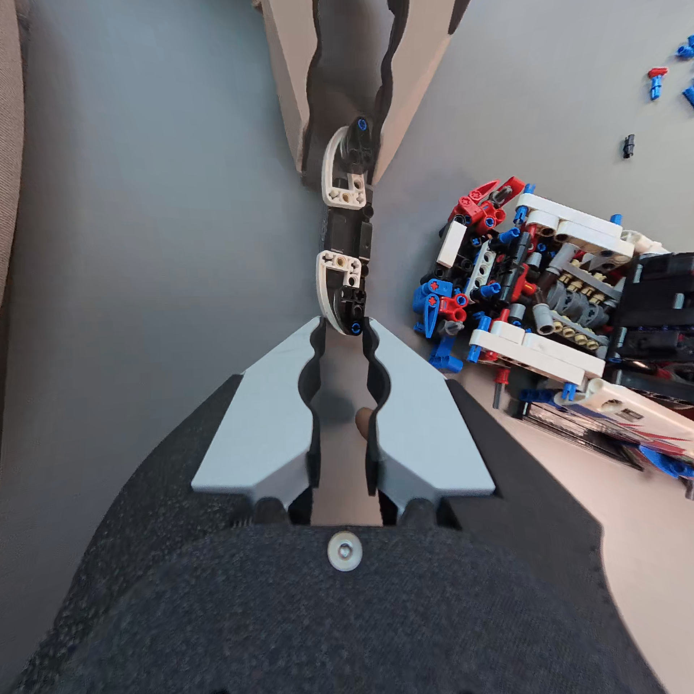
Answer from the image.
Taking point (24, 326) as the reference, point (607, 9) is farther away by 9.6 cm.
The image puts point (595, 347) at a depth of 15.3 cm.
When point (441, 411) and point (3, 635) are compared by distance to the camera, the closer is point (441, 411).
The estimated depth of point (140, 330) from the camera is 14.0 cm.
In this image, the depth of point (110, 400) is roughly 13.5 cm.
